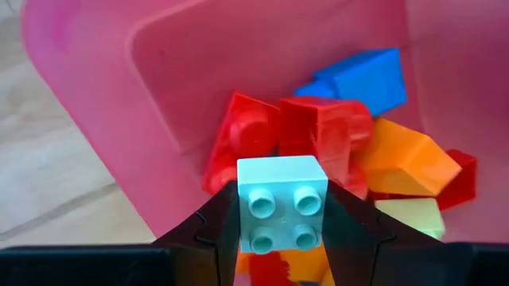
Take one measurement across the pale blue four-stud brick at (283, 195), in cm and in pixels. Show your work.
Physical size ≈ 3.5 cm
Opposite edges: (282, 156), (285, 249)
Size in the image = √((285 − 282)² + (249 − 156)²) = 93 px
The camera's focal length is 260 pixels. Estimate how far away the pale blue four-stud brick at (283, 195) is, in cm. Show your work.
Depth = focal length × physical size ÷ size in the image = 260 × 3.5 ÷ 93 = 9.8 cm
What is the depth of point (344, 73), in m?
0.137
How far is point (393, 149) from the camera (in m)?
0.131
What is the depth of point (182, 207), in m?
0.182
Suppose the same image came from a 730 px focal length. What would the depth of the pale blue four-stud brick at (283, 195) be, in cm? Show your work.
Depth = focal length × physical size ÷ size in the image = 730 × 3.5 ÷ 93 = 27.5 cm
